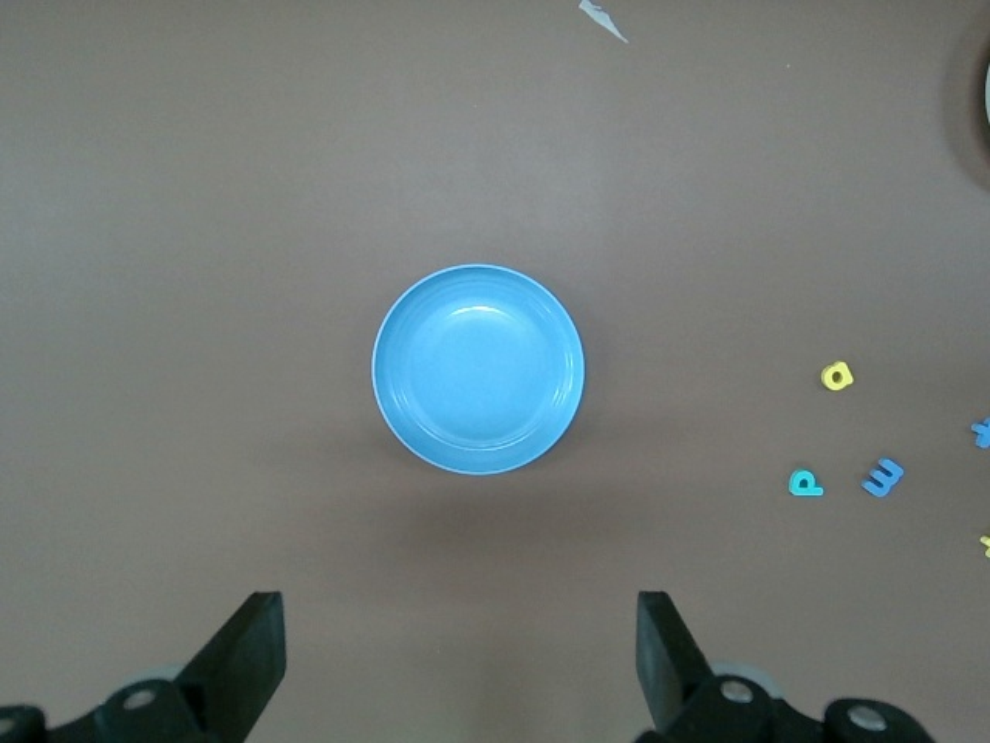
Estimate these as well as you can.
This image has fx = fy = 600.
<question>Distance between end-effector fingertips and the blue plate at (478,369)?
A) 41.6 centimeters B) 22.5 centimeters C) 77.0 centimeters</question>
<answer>A</answer>
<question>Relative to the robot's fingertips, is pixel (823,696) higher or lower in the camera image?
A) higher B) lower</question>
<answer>B</answer>
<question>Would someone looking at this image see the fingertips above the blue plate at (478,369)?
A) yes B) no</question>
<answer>B</answer>
